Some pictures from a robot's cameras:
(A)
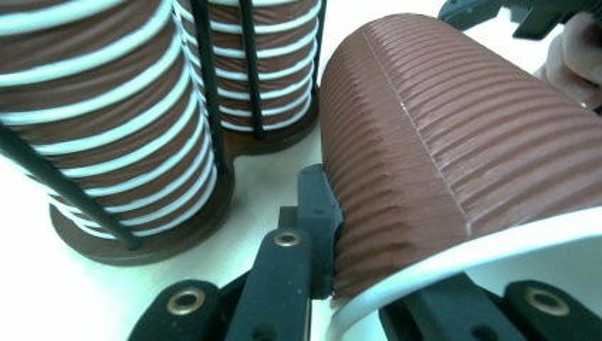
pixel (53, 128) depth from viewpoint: 101 mm.
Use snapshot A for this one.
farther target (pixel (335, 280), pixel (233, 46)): Pixel (233, 46).
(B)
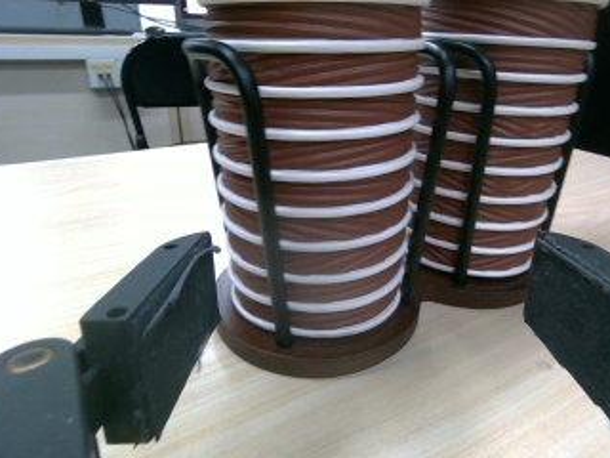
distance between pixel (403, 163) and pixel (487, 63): 61 mm.
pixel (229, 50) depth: 133 mm.
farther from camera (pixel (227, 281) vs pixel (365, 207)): Pixel (227, 281).
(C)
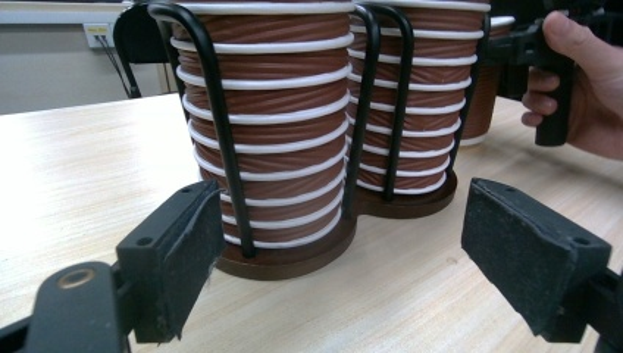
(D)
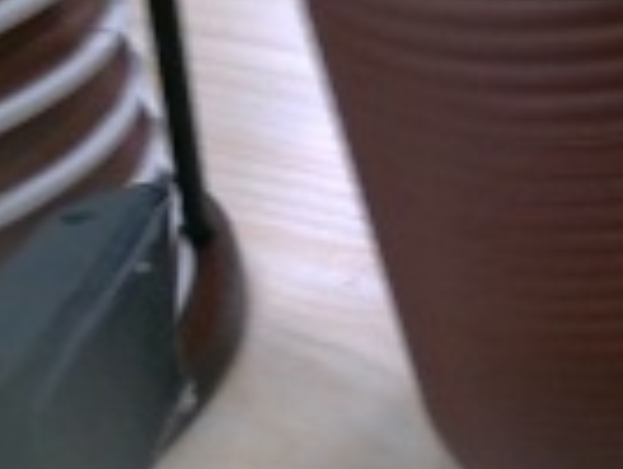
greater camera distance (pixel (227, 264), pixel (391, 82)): Pixel (227, 264).
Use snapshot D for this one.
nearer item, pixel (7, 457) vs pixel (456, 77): Pixel (7, 457).
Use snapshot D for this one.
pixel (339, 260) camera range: 230 mm.
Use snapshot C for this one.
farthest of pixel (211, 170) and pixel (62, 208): Pixel (62, 208).
